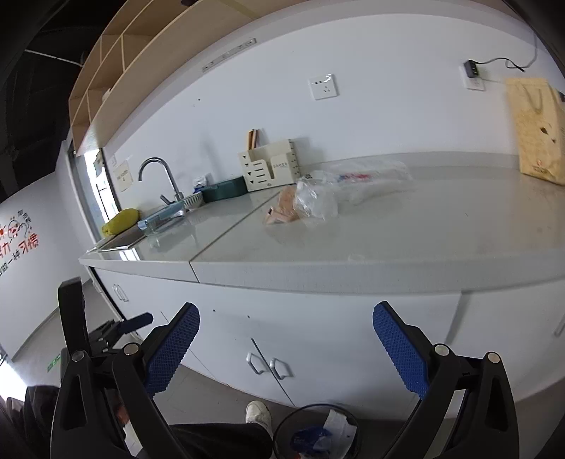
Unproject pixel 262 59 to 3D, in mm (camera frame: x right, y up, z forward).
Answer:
(-89, 780, 678)

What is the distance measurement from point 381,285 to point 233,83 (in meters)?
1.000

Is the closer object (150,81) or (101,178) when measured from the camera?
(150,81)

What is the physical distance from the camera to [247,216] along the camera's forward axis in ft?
1.810

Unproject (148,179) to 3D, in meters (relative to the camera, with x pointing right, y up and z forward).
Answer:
(-0.966, 0.455, 1.288)

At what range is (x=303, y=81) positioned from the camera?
689 mm

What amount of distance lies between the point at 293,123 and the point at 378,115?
0.344 metres

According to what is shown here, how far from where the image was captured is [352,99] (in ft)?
2.197

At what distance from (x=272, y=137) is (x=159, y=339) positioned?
929mm

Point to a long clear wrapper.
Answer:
[367, 180]

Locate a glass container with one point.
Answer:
(161, 217)

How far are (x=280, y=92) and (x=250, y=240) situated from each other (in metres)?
0.707

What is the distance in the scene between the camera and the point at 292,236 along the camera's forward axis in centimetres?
36.5

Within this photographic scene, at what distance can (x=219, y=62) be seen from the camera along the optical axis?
72.8cm

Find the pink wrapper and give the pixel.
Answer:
[282, 208]

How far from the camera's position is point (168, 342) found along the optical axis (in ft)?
0.245

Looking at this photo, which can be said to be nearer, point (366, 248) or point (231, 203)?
point (366, 248)

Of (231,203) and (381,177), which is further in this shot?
(231,203)

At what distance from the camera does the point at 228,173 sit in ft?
3.345

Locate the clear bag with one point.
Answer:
[315, 203]

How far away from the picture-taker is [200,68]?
2.515ft
